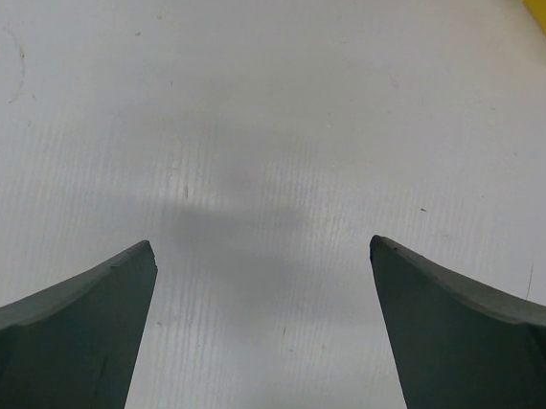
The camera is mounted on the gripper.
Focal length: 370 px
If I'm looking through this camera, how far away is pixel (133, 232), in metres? 0.232 metres.
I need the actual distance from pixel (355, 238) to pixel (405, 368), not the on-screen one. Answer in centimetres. 13.5 centimetres.
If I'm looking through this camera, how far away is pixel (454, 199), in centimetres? 25.4 centimetres.
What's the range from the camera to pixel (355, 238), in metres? 0.247 metres.
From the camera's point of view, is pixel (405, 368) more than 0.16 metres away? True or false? False.
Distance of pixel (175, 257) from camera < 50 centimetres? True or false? True.
